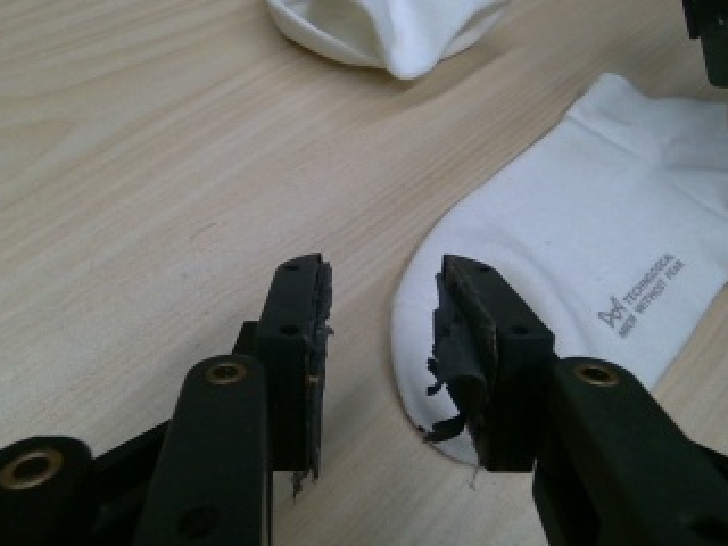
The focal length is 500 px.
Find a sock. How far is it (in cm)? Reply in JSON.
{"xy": [610, 240], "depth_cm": 17.2}
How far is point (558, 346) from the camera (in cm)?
14.8
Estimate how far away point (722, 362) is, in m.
0.16
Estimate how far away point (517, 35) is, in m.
0.22
